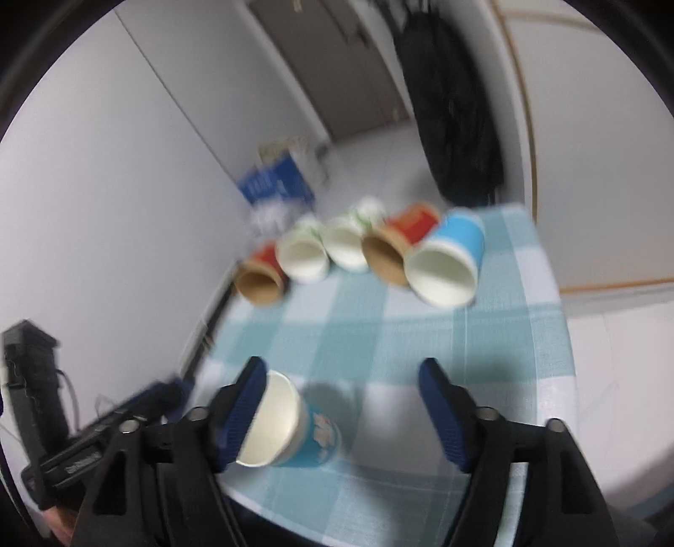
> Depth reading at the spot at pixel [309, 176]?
1589 mm, roughly.
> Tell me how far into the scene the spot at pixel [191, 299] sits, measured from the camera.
1103 mm, roughly.
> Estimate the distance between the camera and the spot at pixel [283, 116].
Looks like 1832 mm.
